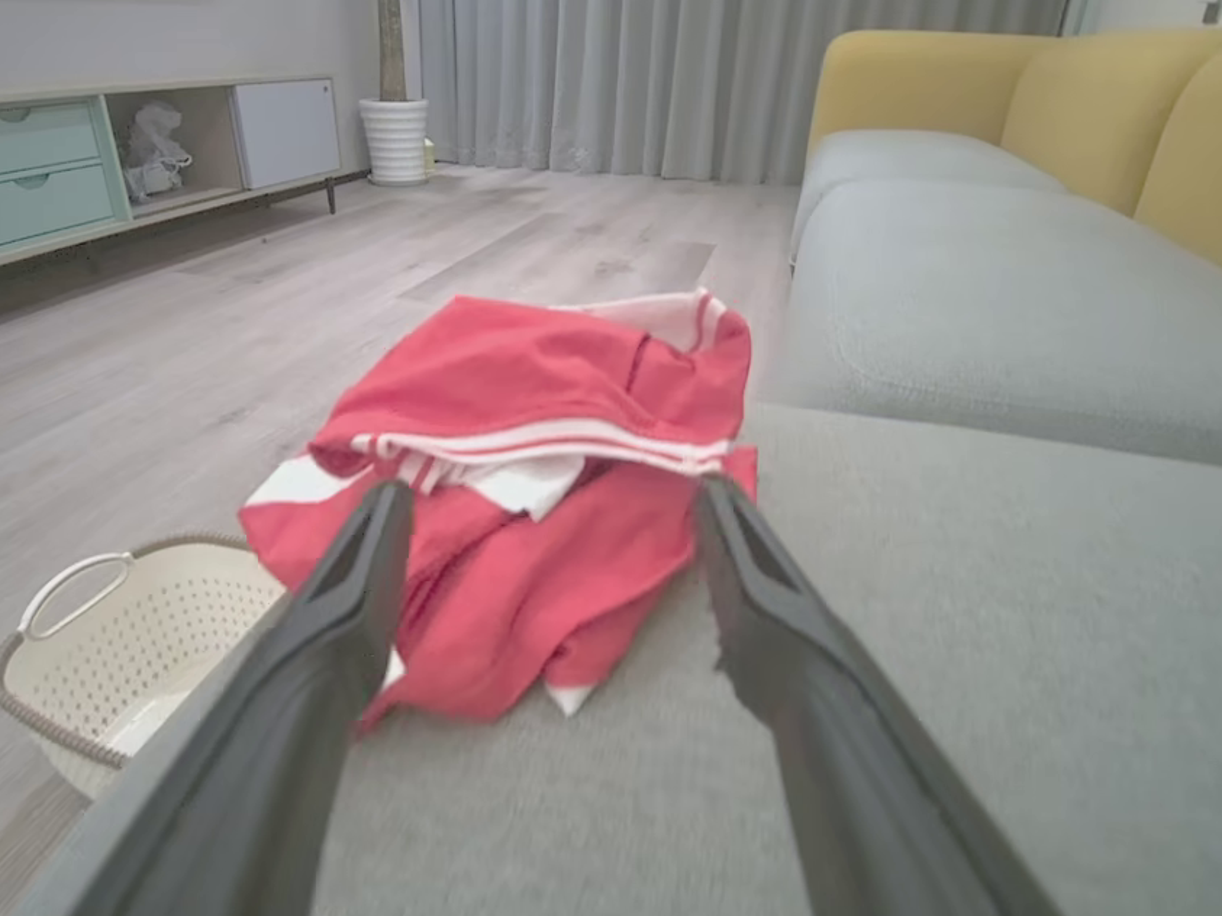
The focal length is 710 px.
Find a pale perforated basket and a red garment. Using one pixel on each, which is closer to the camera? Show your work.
Pale perforated basket: pixel (93, 673), depth ≈ 66.4 cm
Red garment: pixel (544, 412), depth ≈ 29.4 cm
Comparison: 29.4 < 66.4
Closer to the camera: red garment
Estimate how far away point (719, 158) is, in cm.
362.6
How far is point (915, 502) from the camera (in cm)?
36.9
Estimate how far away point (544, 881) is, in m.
0.211
